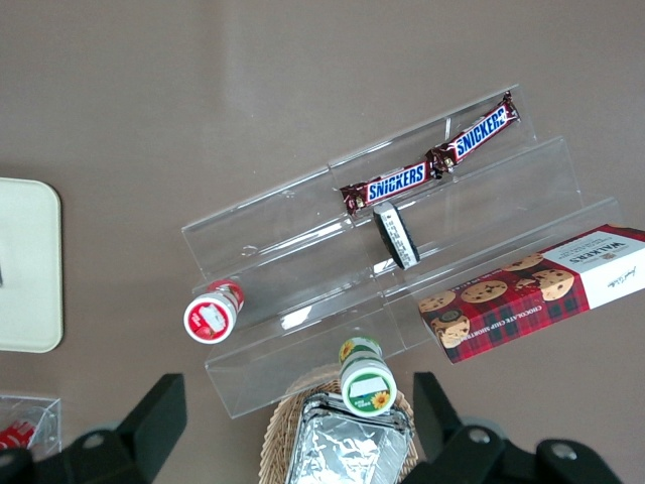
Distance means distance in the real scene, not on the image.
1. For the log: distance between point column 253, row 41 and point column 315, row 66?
8.8 cm
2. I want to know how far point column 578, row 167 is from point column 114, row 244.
66.3 cm
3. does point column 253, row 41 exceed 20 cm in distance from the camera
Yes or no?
Yes
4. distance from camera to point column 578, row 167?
56.8 cm
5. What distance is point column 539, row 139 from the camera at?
55.9 cm
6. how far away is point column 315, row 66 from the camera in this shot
54.0 cm
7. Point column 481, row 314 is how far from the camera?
35.8 cm
